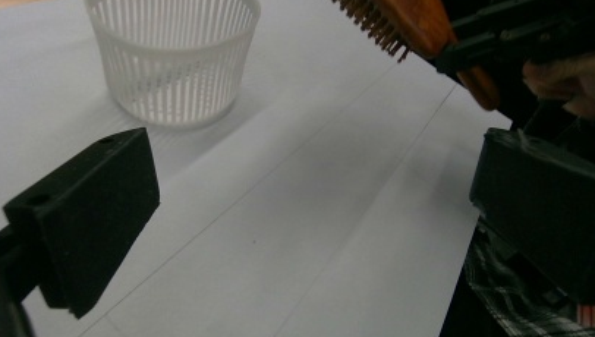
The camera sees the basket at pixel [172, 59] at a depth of 0.228 m.
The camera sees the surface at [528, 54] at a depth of 0.232 m.
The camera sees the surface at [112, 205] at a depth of 0.070 m.
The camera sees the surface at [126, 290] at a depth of 0.210 m.
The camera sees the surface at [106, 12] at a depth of 0.256 m.
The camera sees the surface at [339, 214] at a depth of 0.302 m.
